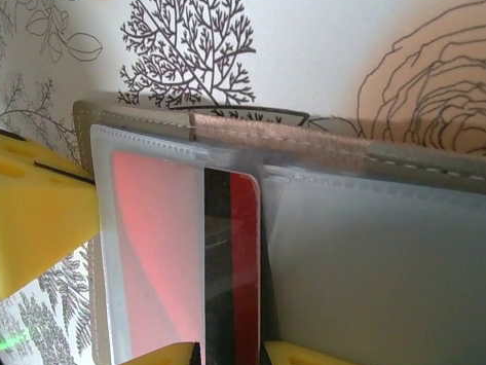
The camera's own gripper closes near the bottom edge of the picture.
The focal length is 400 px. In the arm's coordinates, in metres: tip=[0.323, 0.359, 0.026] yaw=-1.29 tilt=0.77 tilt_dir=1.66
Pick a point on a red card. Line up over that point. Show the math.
Red card: pixel (232, 267)
Where the gripper would land: (233, 356)
Gap right in the picture ≈ -0.001 m
Gap up in the picture ≈ 0.022 m
Picture right, in the arm's axes = (cos(yaw), sin(yaw)) = (cos(-1.29), sin(-1.29)) = (0.277, -0.961)
Picture up, in the arm's axes = (-sin(yaw), cos(yaw)) = (0.961, 0.277)
Move = gap right × picture right + gap up × picture up = -0.001 × (0.277, -0.961) + 0.022 × (0.961, 0.277) = (0.021, 0.007) m
Target = tip + move = (0.323, 0.359) + (0.021, 0.007) = (0.344, 0.366) m
Distance to move = √(0.021² + 0.007²) = 0.022 m
Lined up before moving (within 0.02 m)? 0.022 ≥ 0.02, so no
